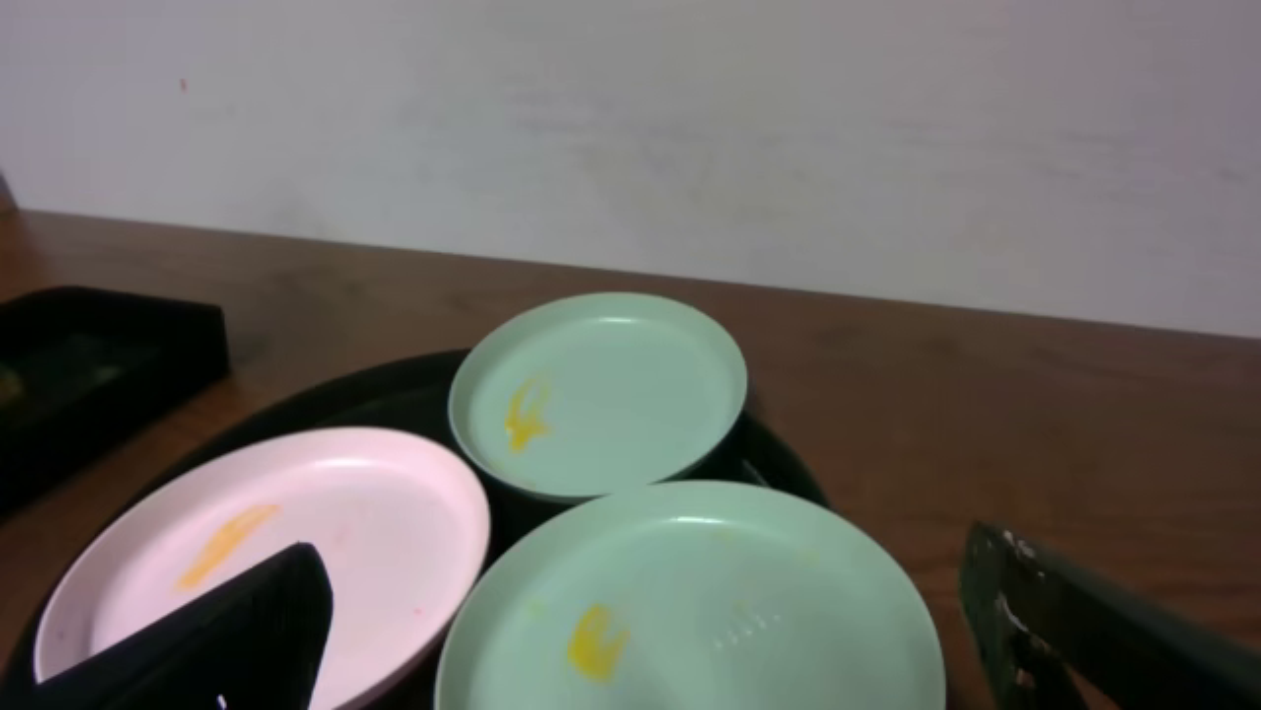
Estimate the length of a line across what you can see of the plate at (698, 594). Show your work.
True size ~ 18.9 cm
Opposite edges: (469, 595), (919, 595)
Size in pixels = 919 - 469 = 450 px
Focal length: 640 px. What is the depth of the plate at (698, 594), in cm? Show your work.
Distance = focal length * true size / size in pixels = 640 * 18.9 / 450 = 26.9 cm
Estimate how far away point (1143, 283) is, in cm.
51.6
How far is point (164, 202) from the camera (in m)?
0.758
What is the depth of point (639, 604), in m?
0.283
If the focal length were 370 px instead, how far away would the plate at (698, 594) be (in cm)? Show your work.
Distance = focal length * true size / size in pixels = 370 * 18.9 / 450 = 15.5 cm
